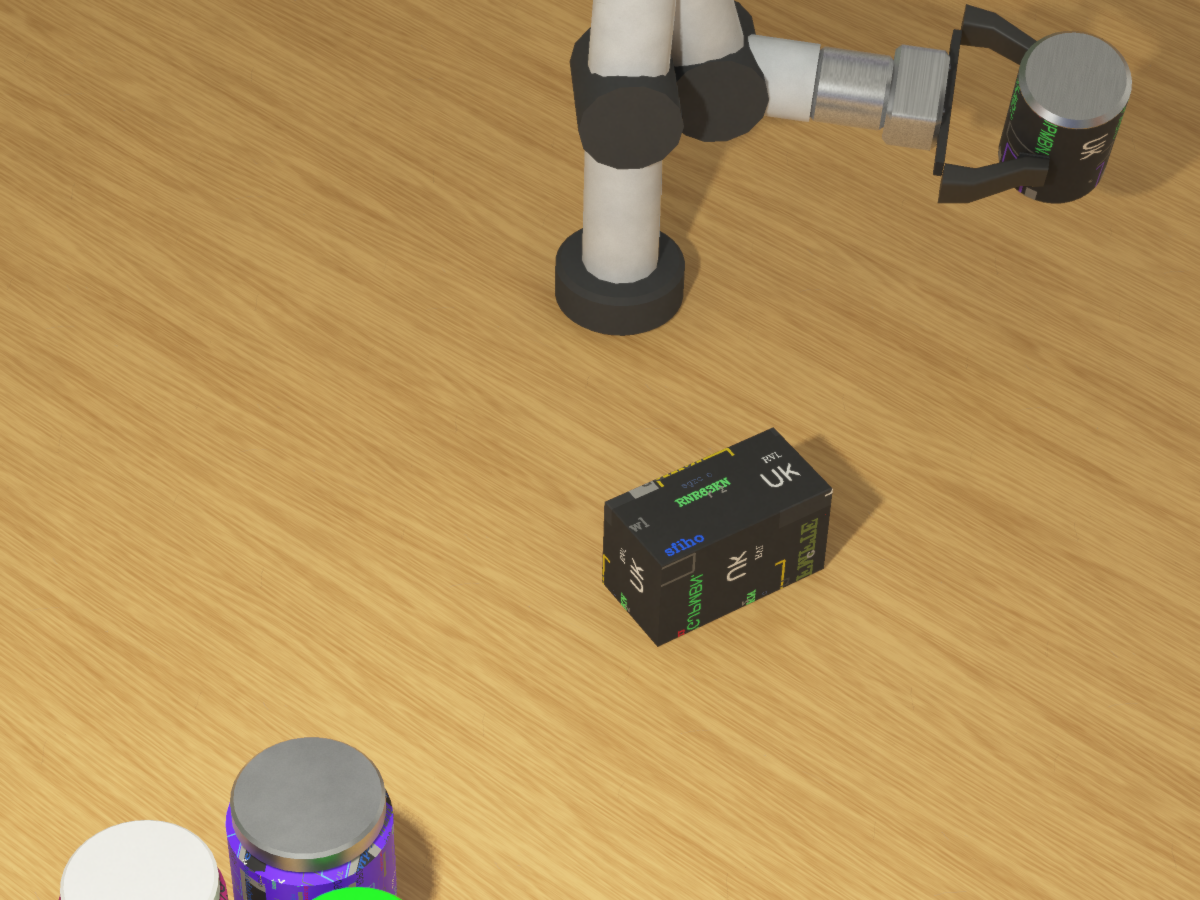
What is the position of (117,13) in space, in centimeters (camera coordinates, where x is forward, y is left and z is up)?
(220.4, 37.5, 33.9)

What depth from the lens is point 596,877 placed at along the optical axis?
162.4 cm

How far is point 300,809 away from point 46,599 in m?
0.352

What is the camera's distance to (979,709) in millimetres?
1719

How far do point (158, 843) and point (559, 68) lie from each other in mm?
887

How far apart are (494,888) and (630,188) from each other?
1.656ft

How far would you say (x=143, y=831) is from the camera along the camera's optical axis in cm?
146.0

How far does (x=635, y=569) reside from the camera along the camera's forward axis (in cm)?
173.3

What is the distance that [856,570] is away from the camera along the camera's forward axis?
5.903ft

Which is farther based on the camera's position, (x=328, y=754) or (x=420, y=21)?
(x=420, y=21)

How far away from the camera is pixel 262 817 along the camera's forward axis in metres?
1.480

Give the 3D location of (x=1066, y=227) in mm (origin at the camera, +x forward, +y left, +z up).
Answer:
(2044, -336, 160)

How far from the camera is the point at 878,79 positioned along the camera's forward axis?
188.3 cm

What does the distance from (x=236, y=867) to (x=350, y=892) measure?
0.232 feet

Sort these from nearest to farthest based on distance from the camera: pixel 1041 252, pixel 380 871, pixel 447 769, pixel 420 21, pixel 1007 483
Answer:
pixel 380 871, pixel 447 769, pixel 1007 483, pixel 1041 252, pixel 420 21

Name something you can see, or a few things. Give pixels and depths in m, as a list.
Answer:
- jar (309, 823): 1.478 m

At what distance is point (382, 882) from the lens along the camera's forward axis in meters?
1.510

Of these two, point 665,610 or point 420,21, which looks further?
point 420,21
